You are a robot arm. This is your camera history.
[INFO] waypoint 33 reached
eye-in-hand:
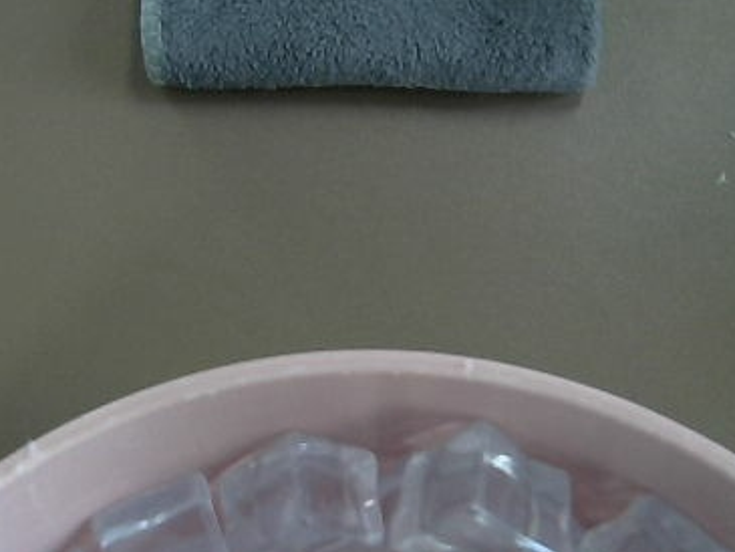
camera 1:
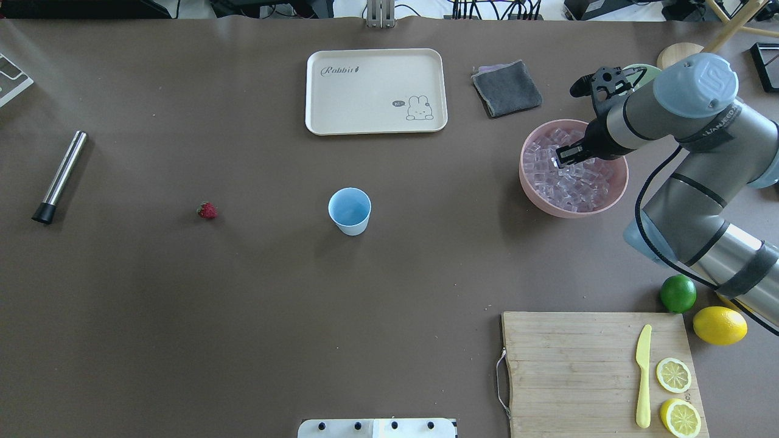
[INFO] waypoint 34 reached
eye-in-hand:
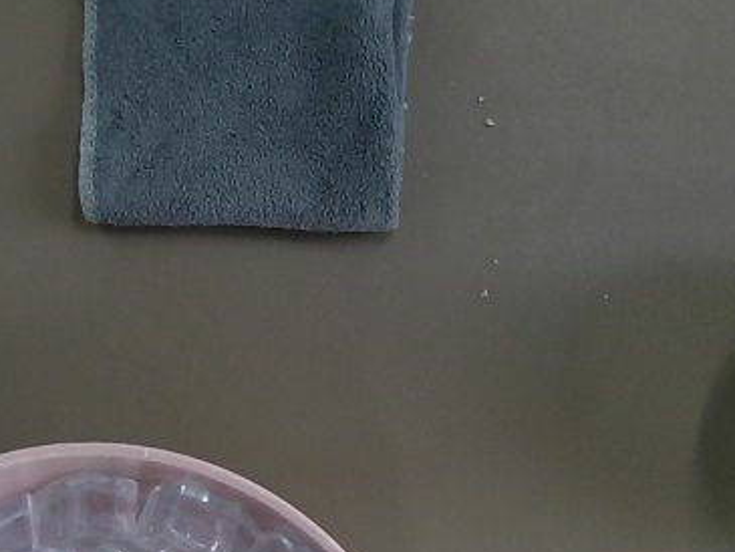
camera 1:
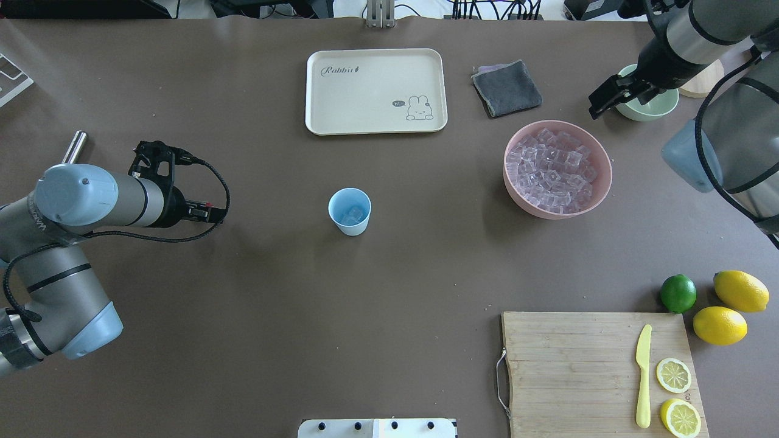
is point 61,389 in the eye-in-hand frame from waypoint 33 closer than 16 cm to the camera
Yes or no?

No

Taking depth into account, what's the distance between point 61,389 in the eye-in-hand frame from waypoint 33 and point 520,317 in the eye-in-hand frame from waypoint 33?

12.3 cm

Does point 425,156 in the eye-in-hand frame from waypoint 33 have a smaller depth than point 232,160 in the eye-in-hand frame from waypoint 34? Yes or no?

Yes

